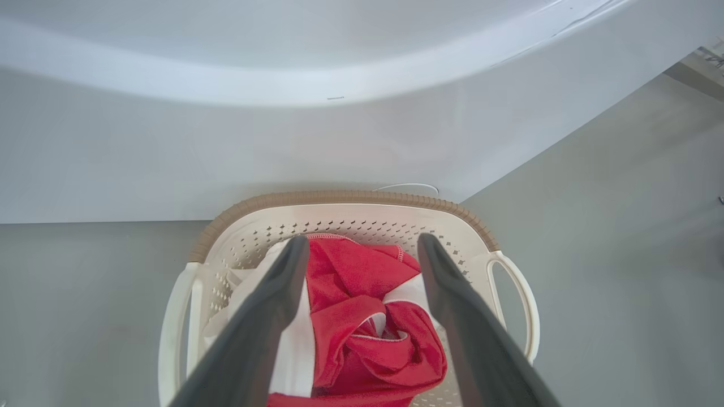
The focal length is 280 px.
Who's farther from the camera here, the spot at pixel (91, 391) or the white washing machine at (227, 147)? Probably the spot at pixel (91, 391).
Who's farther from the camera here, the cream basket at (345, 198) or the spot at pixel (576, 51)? Probably the cream basket at (345, 198).
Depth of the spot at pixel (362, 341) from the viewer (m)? I'd say 0.282 metres.
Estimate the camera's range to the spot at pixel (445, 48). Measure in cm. About 16.8 centimetres.
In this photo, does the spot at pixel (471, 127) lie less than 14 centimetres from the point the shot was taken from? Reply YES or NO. NO
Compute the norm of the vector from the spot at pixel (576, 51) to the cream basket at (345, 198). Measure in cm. They're about 21.5 centimetres apart.
